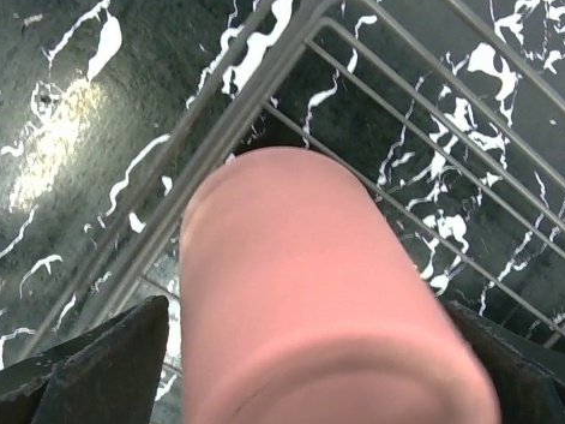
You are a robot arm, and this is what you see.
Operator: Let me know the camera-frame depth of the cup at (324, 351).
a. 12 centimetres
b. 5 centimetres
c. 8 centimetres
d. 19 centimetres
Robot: c
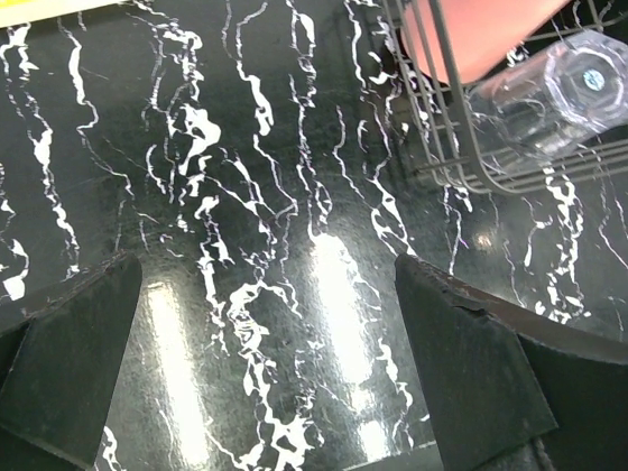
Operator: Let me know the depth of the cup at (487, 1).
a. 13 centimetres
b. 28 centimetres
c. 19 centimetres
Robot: b
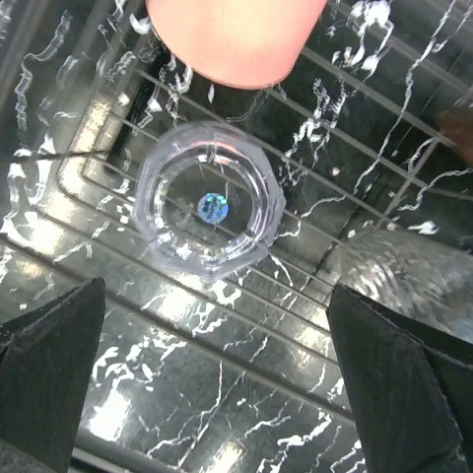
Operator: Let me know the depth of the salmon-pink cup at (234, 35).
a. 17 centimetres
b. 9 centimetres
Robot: a
